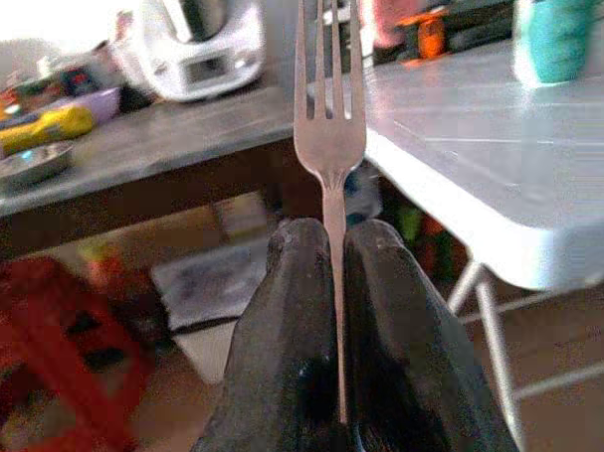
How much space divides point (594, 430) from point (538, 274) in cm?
84.2

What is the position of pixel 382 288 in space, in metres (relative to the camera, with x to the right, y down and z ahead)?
(0.014, 0.011, 0.068)

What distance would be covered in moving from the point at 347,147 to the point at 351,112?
0.01 m

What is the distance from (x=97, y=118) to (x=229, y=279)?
1.693 feet

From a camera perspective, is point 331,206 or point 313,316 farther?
point 331,206

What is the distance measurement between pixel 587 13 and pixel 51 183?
27.80 inches

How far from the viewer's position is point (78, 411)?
2.989ft

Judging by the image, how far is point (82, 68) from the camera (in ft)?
3.49

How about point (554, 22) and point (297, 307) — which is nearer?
point (297, 307)

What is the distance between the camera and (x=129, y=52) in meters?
1.05

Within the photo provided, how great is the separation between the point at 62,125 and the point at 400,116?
28.47 inches

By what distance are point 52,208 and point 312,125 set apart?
60.2 centimetres

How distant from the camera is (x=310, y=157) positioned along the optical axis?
123 millimetres

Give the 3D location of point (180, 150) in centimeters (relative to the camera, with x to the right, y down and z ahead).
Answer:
(-17.9, -11.1, 59.3)

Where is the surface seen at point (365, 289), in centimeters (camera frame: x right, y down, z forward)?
(1.1, 1.1, 7.1)

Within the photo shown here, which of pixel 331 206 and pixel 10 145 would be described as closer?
pixel 331 206

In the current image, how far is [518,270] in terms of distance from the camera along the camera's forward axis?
238 millimetres

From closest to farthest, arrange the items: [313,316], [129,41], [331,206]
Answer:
[313,316] < [331,206] < [129,41]

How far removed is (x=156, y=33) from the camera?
3.048ft

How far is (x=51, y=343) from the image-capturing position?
86.6 cm

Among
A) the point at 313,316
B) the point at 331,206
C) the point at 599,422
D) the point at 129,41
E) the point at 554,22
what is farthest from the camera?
the point at 129,41

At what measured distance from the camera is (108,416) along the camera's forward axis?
94.9 centimetres

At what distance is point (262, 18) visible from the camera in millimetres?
921
